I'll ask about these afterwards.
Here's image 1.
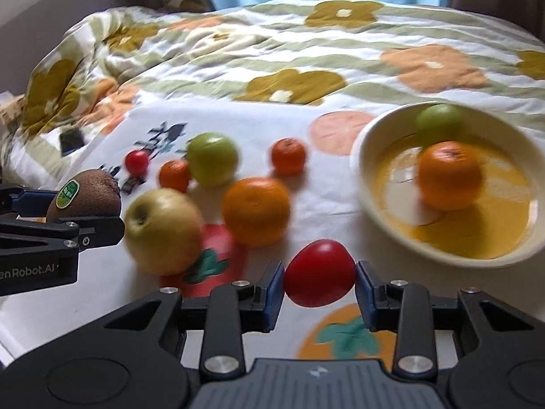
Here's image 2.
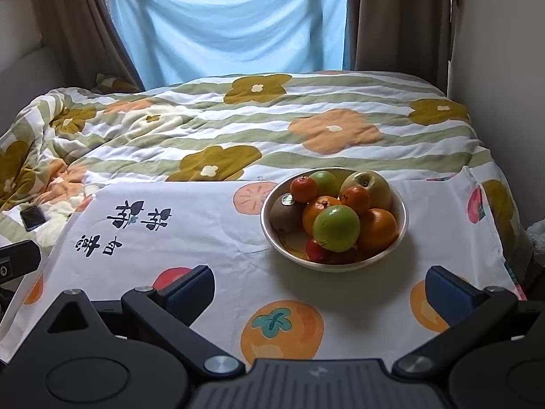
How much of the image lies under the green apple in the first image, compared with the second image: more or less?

more

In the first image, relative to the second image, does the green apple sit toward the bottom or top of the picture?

top

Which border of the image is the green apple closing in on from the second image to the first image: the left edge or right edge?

left edge

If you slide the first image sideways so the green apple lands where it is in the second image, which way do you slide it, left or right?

right

